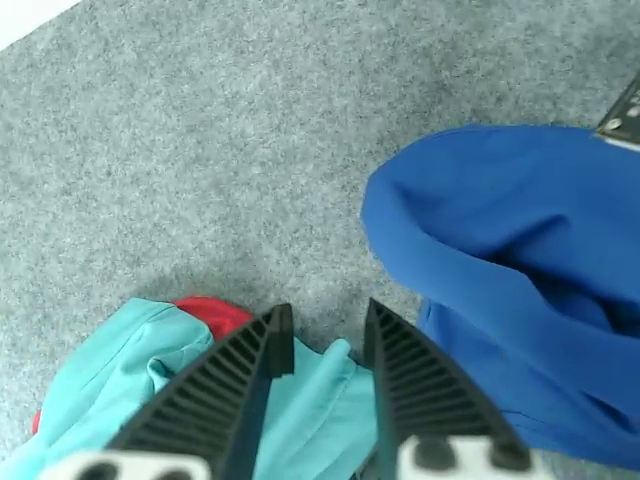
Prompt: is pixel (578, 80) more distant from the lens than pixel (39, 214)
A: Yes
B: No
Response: B: No

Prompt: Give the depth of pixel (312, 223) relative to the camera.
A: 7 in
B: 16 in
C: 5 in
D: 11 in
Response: D: 11 in

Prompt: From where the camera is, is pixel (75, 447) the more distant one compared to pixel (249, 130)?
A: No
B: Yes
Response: A: No

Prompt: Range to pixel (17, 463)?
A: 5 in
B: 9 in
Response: B: 9 in

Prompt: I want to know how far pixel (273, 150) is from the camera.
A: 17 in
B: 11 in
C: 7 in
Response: B: 11 in

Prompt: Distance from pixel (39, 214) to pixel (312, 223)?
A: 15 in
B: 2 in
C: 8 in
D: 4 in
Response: C: 8 in

